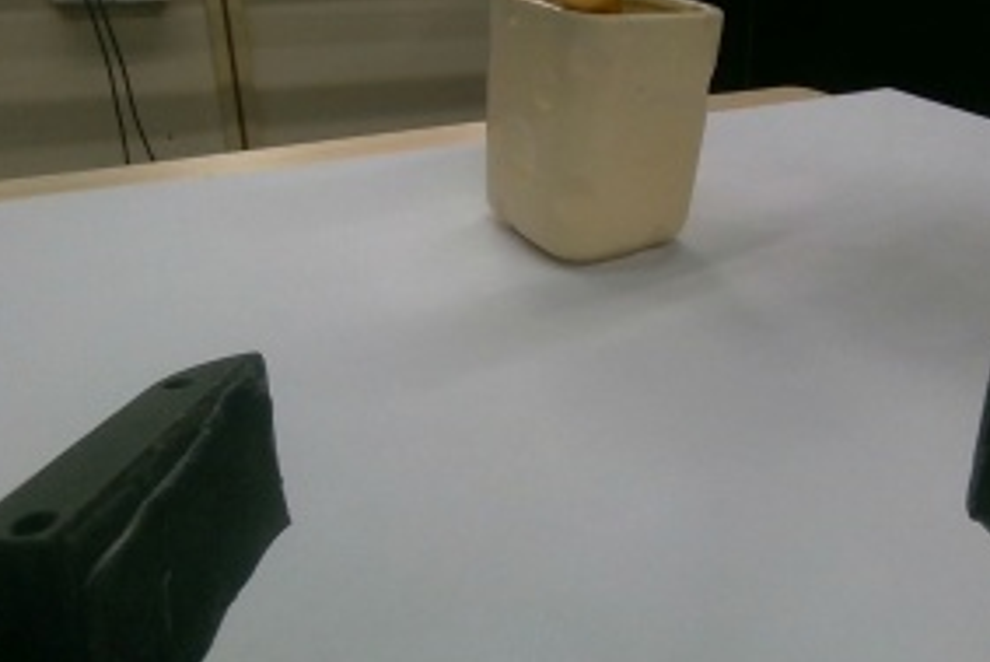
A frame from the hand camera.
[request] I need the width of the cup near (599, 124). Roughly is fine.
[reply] My estimate is 10 centimetres.
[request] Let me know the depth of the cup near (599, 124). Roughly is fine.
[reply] 31 centimetres.
